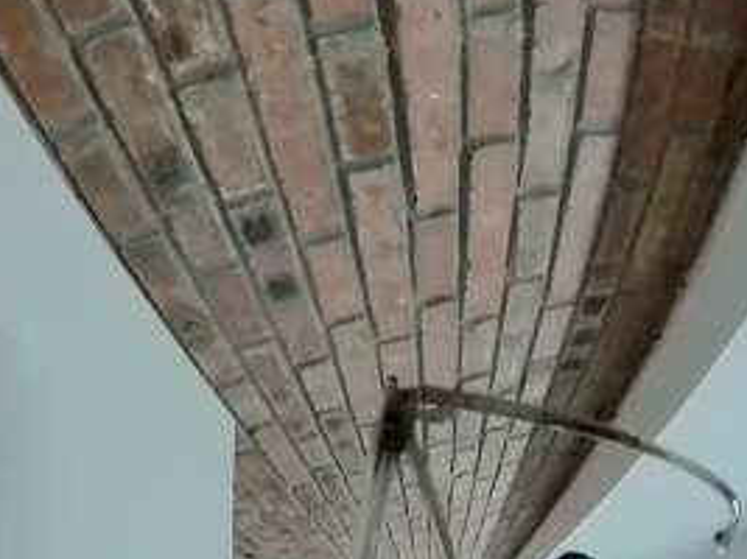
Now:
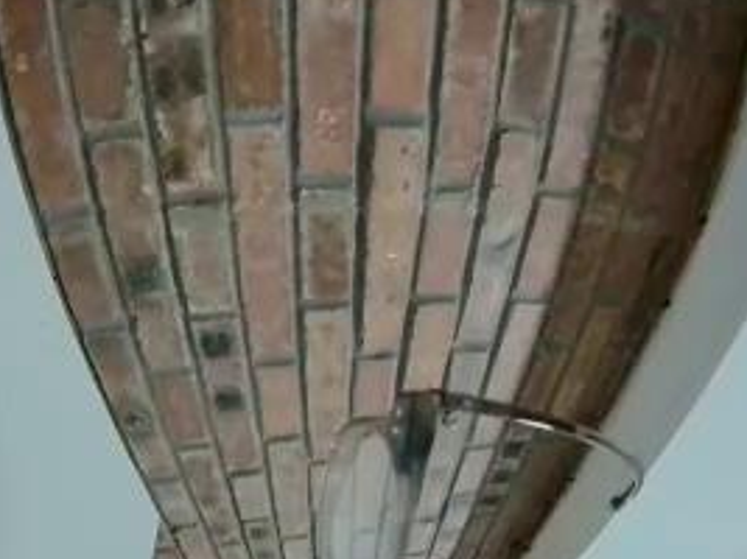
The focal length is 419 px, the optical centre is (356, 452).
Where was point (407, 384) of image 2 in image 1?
[471, 242]
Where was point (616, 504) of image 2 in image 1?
[706, 365]
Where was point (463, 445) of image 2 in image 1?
[539, 305]
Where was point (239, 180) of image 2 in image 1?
[247, 44]
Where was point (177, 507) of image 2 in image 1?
[250, 408]
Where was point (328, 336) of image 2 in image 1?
[377, 199]
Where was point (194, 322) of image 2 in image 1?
[231, 210]
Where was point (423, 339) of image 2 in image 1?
[483, 189]
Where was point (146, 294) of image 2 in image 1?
[175, 190]
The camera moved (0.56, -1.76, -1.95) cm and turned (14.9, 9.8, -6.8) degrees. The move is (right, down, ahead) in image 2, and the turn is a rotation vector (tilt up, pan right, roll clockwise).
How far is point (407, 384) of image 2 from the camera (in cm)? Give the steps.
Same point in image 1: (471, 242)
Lens distortion: too large to triangulate
Depth ≈ 52.1 cm
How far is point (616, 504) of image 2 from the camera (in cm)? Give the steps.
Same point in image 1: (706, 365)
Lens distortion: too large to triangulate
Depth ≈ 55.6 cm
